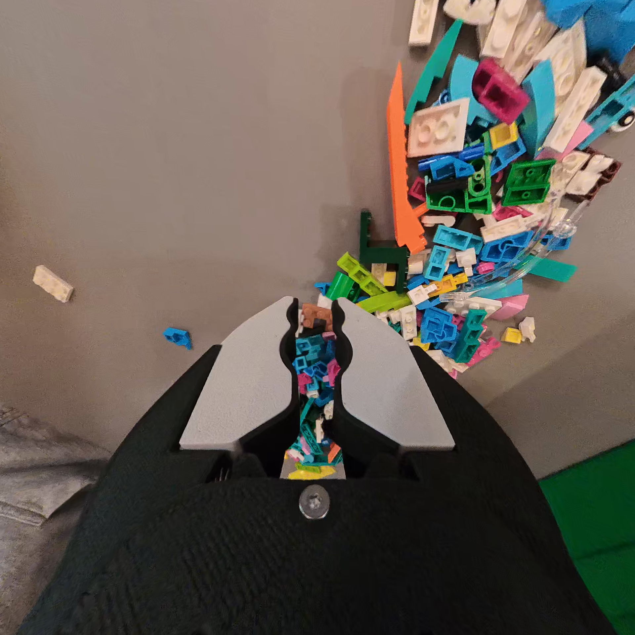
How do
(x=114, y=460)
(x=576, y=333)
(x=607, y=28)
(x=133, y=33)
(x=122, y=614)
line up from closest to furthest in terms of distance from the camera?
(x=122, y=614)
(x=114, y=460)
(x=607, y=28)
(x=133, y=33)
(x=576, y=333)

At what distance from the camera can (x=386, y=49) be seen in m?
0.106

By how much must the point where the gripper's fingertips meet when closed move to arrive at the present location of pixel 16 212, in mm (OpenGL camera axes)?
(-192, 59, -25)

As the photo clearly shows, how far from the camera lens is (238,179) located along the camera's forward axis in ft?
0.455

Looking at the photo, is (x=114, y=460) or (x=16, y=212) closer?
(x=114, y=460)

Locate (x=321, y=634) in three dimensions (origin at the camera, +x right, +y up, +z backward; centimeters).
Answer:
(0.1, -4.3, -3.6)

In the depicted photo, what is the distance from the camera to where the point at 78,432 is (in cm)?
29.0

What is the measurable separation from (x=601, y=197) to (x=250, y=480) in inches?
6.84

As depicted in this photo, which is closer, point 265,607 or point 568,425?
point 265,607

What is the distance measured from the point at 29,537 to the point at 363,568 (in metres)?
0.414

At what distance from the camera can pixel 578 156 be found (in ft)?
0.344

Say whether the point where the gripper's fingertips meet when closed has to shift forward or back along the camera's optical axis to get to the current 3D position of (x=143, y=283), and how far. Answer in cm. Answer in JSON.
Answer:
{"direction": "forward", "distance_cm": 3.6}

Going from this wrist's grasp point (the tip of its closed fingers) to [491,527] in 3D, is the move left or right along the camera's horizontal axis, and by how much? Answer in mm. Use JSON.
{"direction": "right", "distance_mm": 31}

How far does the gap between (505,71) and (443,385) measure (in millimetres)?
114

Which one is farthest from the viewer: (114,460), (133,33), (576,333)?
(576,333)

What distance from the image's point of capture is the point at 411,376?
0.082m

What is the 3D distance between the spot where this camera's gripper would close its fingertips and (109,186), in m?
0.135

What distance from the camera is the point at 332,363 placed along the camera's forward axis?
0.164m

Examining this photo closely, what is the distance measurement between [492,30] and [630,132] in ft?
0.228

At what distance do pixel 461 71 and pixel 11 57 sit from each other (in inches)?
8.11

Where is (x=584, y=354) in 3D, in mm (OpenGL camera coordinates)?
(152, -21, -152)

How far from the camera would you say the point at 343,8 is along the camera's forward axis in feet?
0.336

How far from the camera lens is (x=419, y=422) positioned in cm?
6.9

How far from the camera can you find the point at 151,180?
0.146m

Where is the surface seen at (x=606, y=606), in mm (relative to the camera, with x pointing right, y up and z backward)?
(152, -152, -140)

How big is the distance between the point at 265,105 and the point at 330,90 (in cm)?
3.0

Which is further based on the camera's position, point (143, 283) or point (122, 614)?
point (143, 283)
